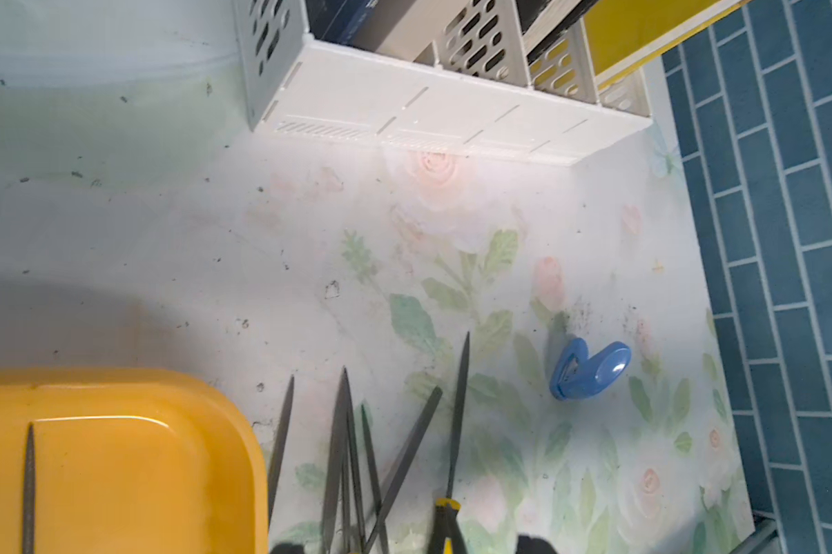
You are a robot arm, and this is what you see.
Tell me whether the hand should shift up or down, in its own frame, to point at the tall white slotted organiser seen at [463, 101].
up
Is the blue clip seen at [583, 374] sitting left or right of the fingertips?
right
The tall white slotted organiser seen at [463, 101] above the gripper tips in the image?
Yes.
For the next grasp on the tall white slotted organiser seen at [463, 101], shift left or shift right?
right
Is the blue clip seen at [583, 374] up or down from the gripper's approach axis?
down
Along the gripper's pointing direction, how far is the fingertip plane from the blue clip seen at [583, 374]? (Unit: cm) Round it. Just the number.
26
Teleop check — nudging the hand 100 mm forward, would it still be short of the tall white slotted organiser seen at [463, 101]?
Yes.
